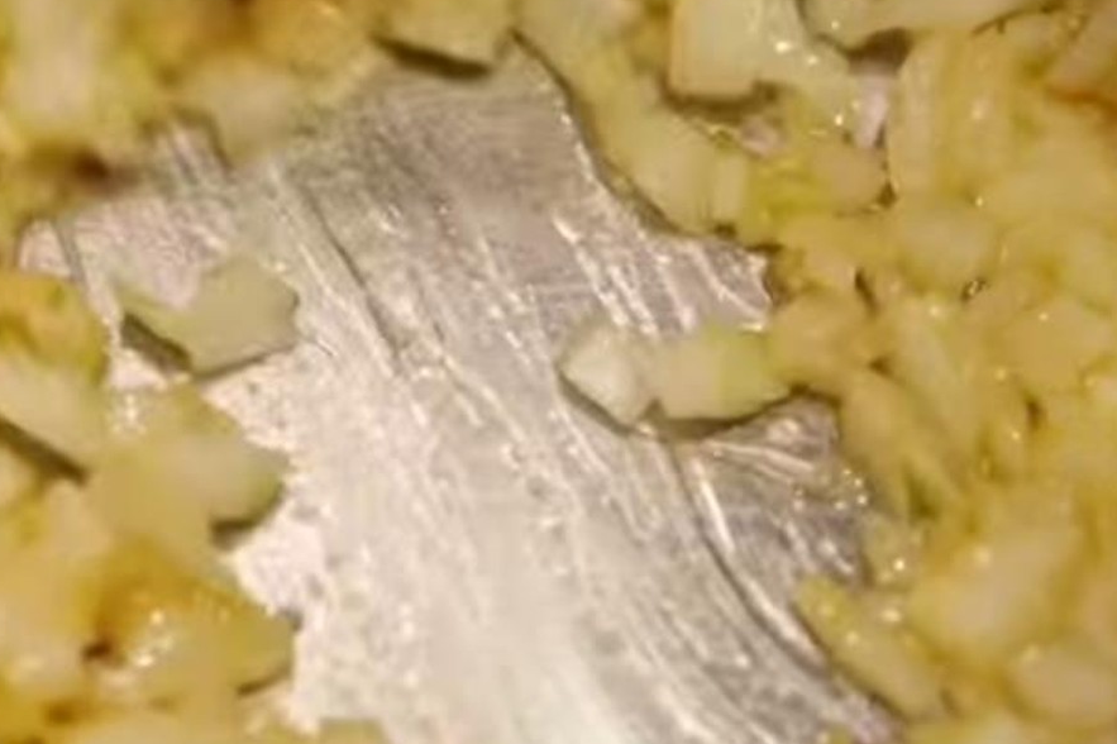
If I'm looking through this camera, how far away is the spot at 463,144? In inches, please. Roughly 19.6 inches
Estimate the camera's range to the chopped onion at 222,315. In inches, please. Roughly 18.9 inches
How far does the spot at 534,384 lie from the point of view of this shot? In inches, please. Roughly 18.9 inches
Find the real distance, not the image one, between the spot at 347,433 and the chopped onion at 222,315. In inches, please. Roughly 0.7 inches
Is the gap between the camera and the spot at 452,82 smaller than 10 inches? No
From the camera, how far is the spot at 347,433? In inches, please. Roughly 18.8 inches
